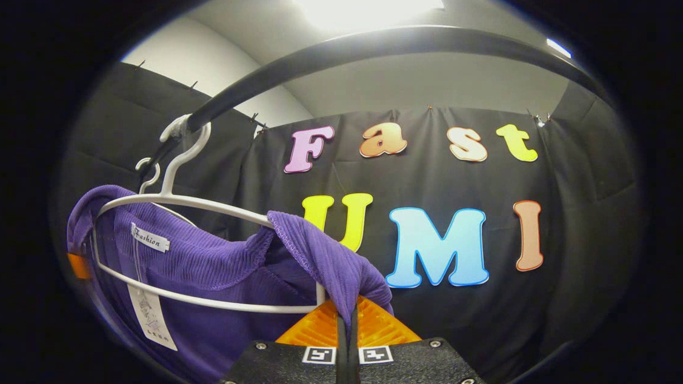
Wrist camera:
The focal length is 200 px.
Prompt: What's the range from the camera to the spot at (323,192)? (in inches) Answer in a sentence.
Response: From where the picture was taken, the spot at (323,192) is about 35.3 inches away.

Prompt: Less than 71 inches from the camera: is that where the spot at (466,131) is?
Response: Yes

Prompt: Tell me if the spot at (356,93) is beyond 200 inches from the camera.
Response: No

